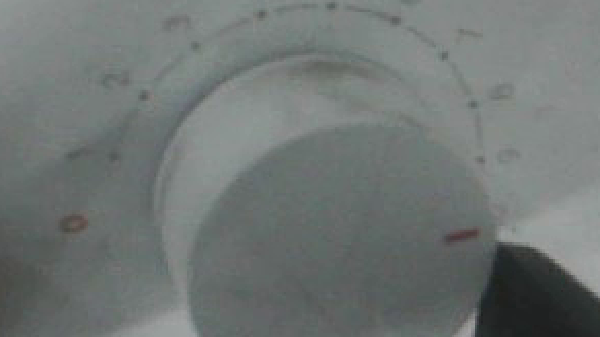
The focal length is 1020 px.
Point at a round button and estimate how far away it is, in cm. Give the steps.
Location: (327, 229)
Edges: (182, 293), (460, 154)
Span in pixels = sqrt((460 - 182)^2 + (293 - 154)^2) = 311 px
Physical span: about 3.3 cm
Distance = focal length * physical span / span in pixels = 1020 * 3.3 / 311 = 10.8 cm
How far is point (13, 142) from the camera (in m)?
0.117
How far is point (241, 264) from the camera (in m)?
0.111
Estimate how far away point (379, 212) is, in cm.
11.1
